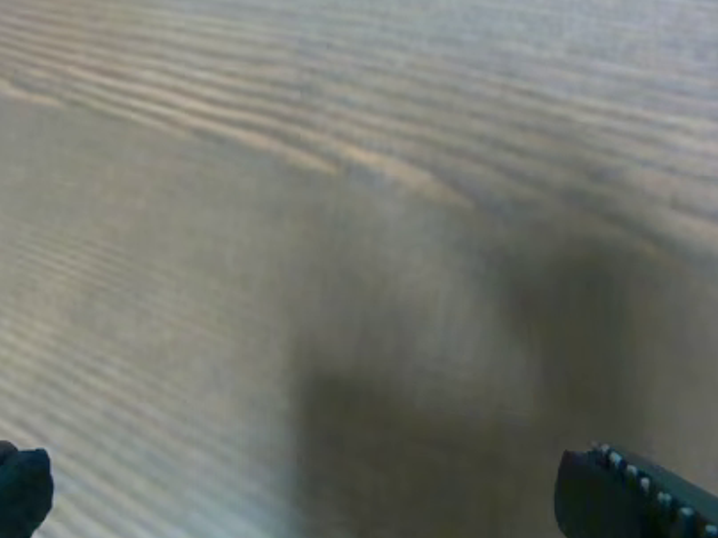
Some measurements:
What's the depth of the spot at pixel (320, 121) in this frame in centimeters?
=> 27.4 centimeters
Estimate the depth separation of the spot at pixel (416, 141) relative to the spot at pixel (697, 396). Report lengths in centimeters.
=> 6.0 centimeters
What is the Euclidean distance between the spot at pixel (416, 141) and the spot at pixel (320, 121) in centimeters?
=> 4.7 centimeters
